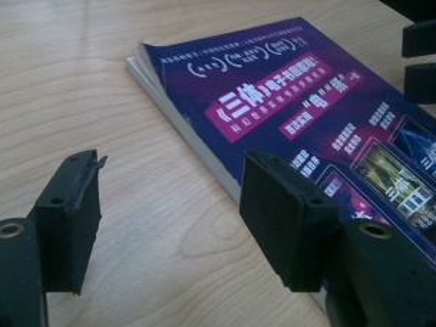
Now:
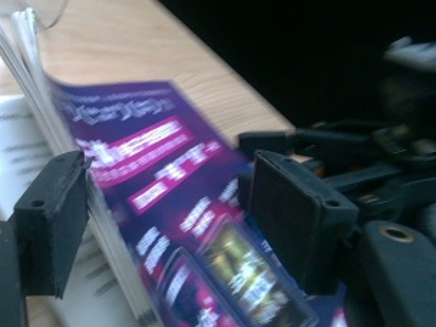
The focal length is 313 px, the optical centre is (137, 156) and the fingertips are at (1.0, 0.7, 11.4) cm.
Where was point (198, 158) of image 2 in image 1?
[340, 88]
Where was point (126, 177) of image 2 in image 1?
[275, 110]
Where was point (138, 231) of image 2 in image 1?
[291, 153]
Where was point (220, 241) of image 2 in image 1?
[370, 160]
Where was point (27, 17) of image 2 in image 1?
out of view
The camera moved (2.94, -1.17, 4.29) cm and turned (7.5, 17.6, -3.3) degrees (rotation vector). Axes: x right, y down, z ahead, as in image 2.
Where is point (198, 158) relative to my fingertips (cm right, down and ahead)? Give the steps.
In image 1: (340, 88)
Lens distortion: small
With the camera's turn undone = (340, 88) rotated by (-7.5, -17.6, 3.3) degrees = (223, 144)
Parallax in x = 223 − 198 = 25 px
Pixels from centre = 223 − 137 = 86 px
Depth = (focal length × move right − pixels from centre × move ahead) ÷ parallax = (313 × 2.94 − 86 × 4.29) ÷ 25 = (920.22 − 368.94) ÷ 25 = 551.28 ÷ 25 = 22.1 cm
Right of the camera = (x − centre x) × depth ÷ focal length = (198 − 137) × 22.1 ÷ 313 = 4.3 cm
Down from the camera = (y − centre y) × depth ÷ focal length = (158 − 156) × 22.1 ÷ 313 = 0.1 cm
Offset = (right, down, depth) − fingertips = (4.3, 0.1, 22.1) − (1.0, 0.7, 11.4) = (3.3, -0.6, 10.7) cm
Between the fingers? no
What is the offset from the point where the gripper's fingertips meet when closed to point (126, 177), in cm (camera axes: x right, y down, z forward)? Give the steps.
In image 1: (275, 110)
Lens distortion: small
With the camera's turn undone = (275, 110) rotated by (-7.5, -17.6, 3.3) degrees = (171, 158)
Parallax in x = 171 − 126 = 45 px
Pixels from centre = 171 − 137 = 34 px
Depth = (focal length × move right − pixels from centre × move ahead) ÷ parallax = (313 × 2.94 − 34 × 4.29) ÷ 45 = (920.22 − 145.86) ÷ 45 = 774.36 ÷ 45 = 17.2 cm
Right of the camera = (x − centre x) × depth ÷ focal length = (126 − 137) × 17.2 ÷ 313 = -0.6 cm
Down from the camera = (y − centre y) × depth ÷ focal length = (177 − 156) × 17.2 ÷ 313 = 1.2 cm
Offset = (right, down, depth) − fingertips = (-0.6, 1.2, 17.2) − (1.0, 0.7, 11.4) = (-1.6, 0.5, 5.8) cm
Between the fingers? no
